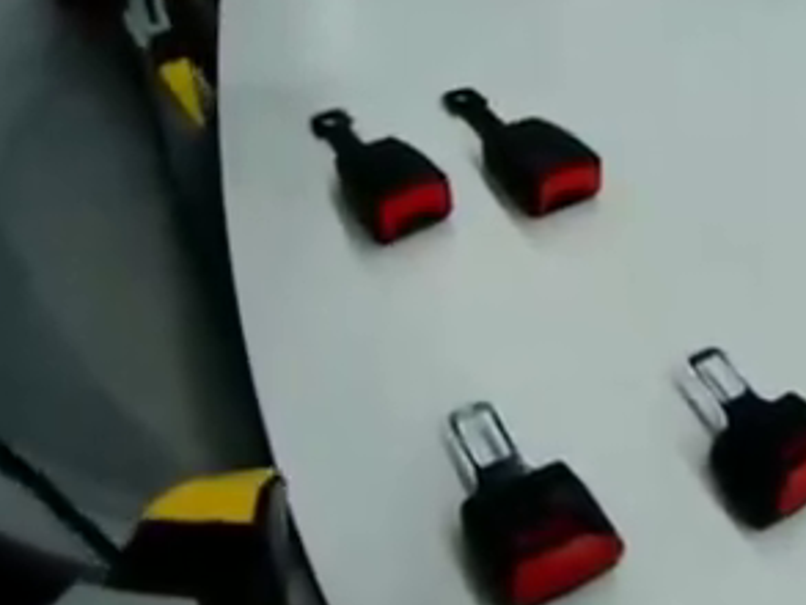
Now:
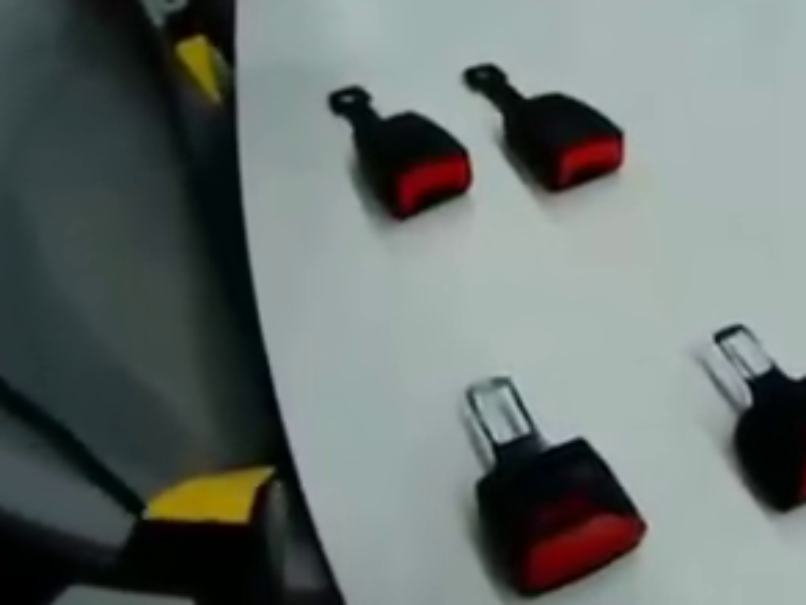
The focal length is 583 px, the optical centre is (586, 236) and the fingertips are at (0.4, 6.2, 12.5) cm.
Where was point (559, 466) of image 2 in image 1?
[540, 488]
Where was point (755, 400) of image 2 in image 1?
[730, 422]
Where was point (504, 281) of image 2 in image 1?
[485, 307]
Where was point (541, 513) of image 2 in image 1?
[524, 533]
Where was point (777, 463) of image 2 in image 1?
[752, 482]
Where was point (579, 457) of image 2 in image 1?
[559, 479]
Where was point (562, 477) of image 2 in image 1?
[543, 498]
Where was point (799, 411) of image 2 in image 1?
[774, 432]
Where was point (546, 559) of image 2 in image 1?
[529, 577]
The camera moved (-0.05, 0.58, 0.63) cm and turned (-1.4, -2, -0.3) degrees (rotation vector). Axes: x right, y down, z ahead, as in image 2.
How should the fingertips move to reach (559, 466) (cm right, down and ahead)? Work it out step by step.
Match in image 1: (540, 488)
Lens distortion: too large to triangulate
Depth ~ 19.5 cm
Right of the camera ~ -1.0 cm
Down from the camera ~ 8.1 cm
Offset = (right, down, depth) - fingertips = (-1.0, 8.1, 19.5) - (0.4, 6.2, 12.5) = (-1.4, 1.9, 7.0) cm
Between the fingers? no
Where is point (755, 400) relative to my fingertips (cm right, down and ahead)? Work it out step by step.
Match in image 1: (730, 422)
Lens distortion: small
Without the rotation = (730, 422) rotated by (1.4, 2, 0.3) degrees = (750, 409)
Disparity in y = 409 - 400 = 9 px, too small to triangulate
Depth ~ 22.9 cm
Right of the camera ~ 7.0 cm
Down from the camera ~ 6.8 cm
Offset = (right, down, depth) - fingertips = (7.0, 6.8, 22.9) - (0.4, 6.2, 12.5) = (6.6, 0.6, 10.4) cm
Between the fingers? no
